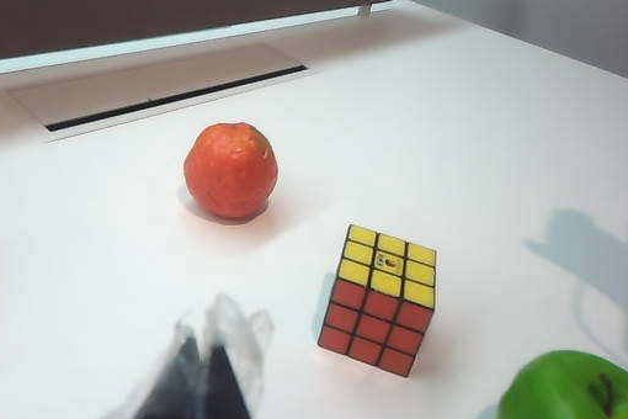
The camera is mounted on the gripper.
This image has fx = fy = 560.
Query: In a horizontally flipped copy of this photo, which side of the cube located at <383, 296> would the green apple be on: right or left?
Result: Left.
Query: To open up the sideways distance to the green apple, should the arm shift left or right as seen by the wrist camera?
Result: Left.
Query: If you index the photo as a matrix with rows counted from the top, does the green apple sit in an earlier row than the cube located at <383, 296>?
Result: No.
